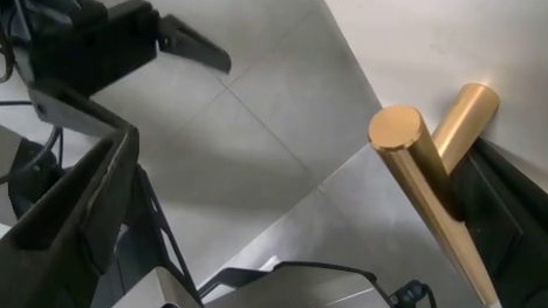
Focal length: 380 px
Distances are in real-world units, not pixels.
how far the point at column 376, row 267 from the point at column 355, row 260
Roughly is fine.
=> About 5cm.
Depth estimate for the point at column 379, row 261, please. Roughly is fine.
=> About 84cm.
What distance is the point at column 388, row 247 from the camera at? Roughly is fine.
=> About 84cm.
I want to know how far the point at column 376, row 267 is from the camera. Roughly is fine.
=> About 84cm.
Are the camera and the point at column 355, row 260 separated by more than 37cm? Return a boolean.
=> True
